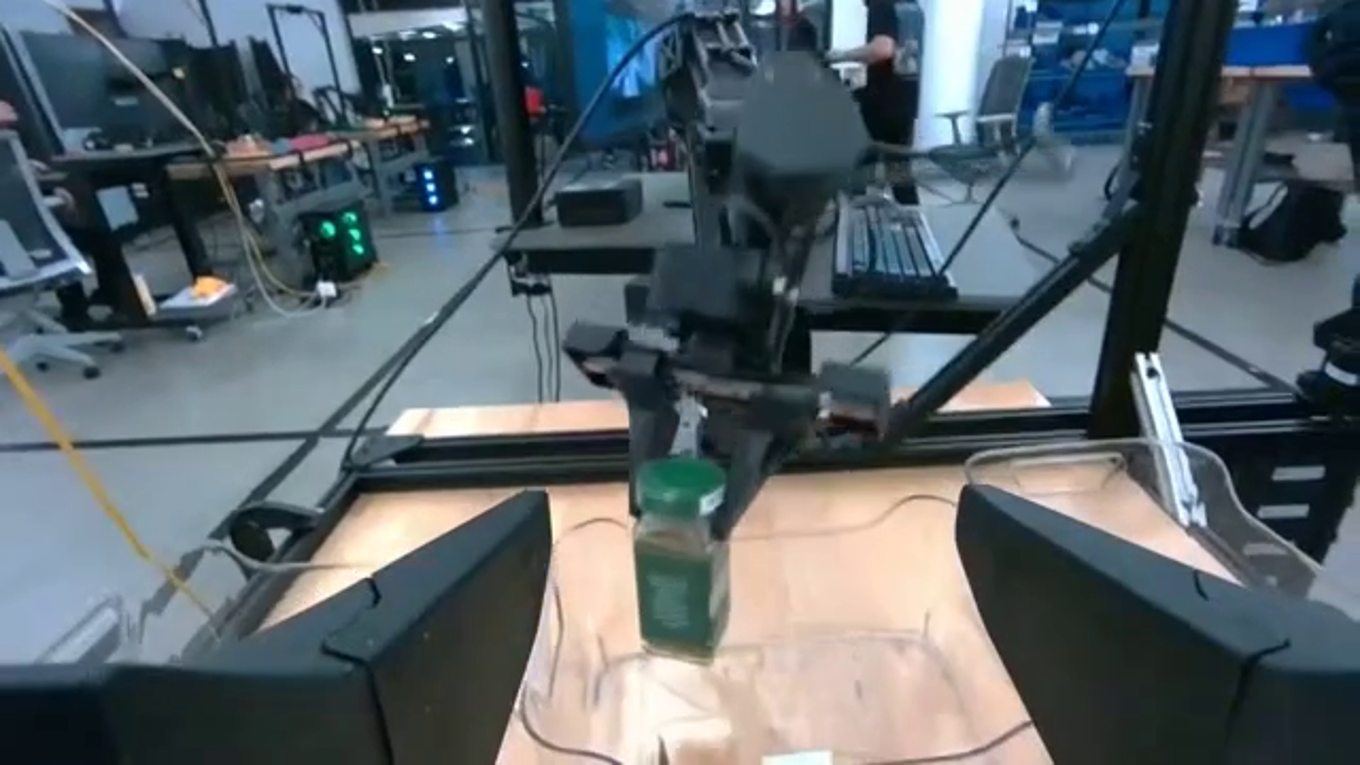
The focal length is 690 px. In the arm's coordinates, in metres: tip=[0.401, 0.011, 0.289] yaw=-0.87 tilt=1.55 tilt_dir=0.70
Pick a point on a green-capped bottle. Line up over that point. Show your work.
Green-capped bottle: at (676, 551)
Where the gripper would land: below the image
Offset right in the image ≈ -0.024 m
Offset up in the image ≈ 0.188 m
Image right, in the arm's axes = (cos(yaw), sin(yaw)) = (cos(-0.87), sin(-0.87)) = (0.645, -0.764)
Image up, in the arm's axes = (-sin(yaw), cos(yaw)) = (0.764, 0.645)
Move = offset right × image right + offset up × image up = -0.024 × (0.645, -0.764) + 0.188 × (0.764, 0.645) = (0.128, 0.140) m
Target = tip + move = (0.401, 0.011) + (0.128, 0.140) = (0.529, 0.151) m
Distance to move = √(0.128² + 0.140²) = 0.190 m
Lined up already (within 0.02 m)? 0.190 ≥ 0.02, so no
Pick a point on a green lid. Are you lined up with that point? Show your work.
Green lid: at (683, 481)
Where the gripper would land: below the image
Offset right in the image ≈ -0.020 m
Offset up in the image ≈ 0.201 m
Image right, in the arm's axes = (cos(yaw), sin(yaw)) = (cos(-0.87), sin(-0.87)) = (0.645, -0.764)
Image up, in the arm's axes = (-sin(yaw), cos(yaw)) = (0.764, 0.645)
Move = offset right × image right + offset up × image up = -0.020 × (0.645, -0.764) + 0.201 × (0.764, 0.645) = (0.141, 0.145) m
Target = tip + move = (0.401, 0.011) + (0.141, 0.145) = (0.542, 0.156) m
Distance to move = √(0.141² + 0.145²) = 0.202 m
Lined up (within 0.02 m)? 0.202 ≥ 0.02, so no
